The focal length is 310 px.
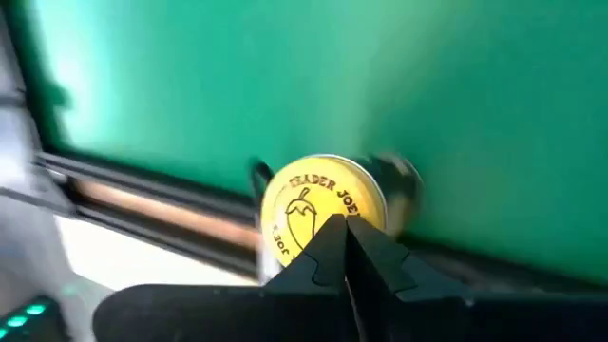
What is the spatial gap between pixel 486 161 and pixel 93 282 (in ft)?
1.58

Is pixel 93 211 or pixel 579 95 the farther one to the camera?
pixel 93 211

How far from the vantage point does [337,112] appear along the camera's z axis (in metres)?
0.20

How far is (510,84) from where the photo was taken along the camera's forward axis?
165mm

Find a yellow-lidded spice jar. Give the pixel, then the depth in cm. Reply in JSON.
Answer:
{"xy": [321, 211], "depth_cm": 10.5}

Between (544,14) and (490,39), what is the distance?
0.02 metres

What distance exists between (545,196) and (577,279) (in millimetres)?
60

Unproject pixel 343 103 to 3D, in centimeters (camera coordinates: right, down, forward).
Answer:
(2.4, -4.7, 20.2)

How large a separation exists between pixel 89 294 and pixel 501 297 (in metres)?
0.53

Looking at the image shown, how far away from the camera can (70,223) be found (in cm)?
36.3

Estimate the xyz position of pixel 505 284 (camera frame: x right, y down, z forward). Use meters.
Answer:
(0.120, 0.066, 0.183)

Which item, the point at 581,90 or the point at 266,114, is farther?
the point at 266,114

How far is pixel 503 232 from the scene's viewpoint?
0.642 ft

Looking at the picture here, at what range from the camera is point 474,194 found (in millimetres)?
194

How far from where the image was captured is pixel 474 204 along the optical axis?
19.6 centimetres

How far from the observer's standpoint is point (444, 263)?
0.646ft

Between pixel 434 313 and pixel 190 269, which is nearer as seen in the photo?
pixel 434 313

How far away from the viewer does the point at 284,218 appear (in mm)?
110
